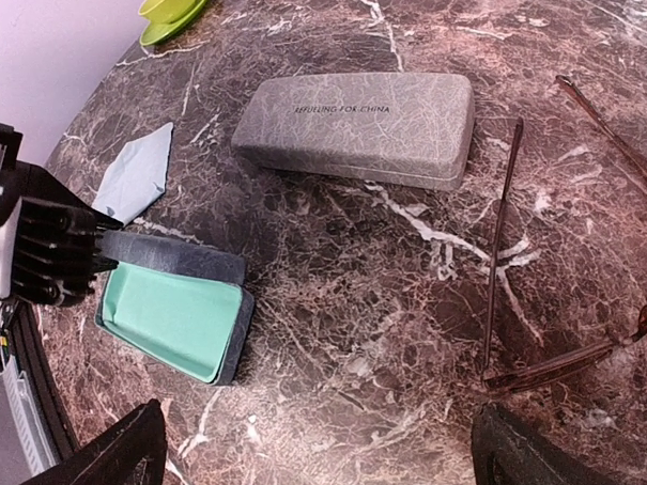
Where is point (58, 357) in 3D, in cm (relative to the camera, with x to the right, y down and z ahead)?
(-28.9, 12.5, 31.5)

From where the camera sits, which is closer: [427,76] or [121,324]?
[427,76]

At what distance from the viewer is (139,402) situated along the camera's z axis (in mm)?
245

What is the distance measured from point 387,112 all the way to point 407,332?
0.125 metres

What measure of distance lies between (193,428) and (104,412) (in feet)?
0.367

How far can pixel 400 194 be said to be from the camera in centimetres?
22.0

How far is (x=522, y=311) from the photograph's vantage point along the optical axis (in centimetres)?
16.7

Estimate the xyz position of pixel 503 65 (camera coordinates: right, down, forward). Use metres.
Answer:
(0.129, -0.127, 0.221)

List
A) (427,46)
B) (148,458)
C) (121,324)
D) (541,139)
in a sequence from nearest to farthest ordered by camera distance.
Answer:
(148,458)
(541,139)
(427,46)
(121,324)

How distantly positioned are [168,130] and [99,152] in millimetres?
154

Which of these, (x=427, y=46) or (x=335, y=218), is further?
(x=427, y=46)

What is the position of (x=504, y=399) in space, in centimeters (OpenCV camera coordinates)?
(8.9, 7.7, 15.5)

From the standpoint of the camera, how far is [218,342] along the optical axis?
233mm

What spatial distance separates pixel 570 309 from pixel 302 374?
0.152 meters

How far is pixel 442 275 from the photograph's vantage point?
192 millimetres

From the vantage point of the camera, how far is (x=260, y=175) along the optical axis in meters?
0.274

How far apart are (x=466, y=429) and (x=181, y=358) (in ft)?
0.624

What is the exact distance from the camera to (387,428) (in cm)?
17.3

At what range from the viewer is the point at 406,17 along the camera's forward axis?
278mm

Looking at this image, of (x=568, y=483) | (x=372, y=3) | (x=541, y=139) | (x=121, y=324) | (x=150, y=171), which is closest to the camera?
(x=568, y=483)

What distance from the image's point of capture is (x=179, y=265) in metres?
0.171

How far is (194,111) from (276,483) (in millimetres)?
344

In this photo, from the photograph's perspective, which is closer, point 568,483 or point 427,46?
point 568,483
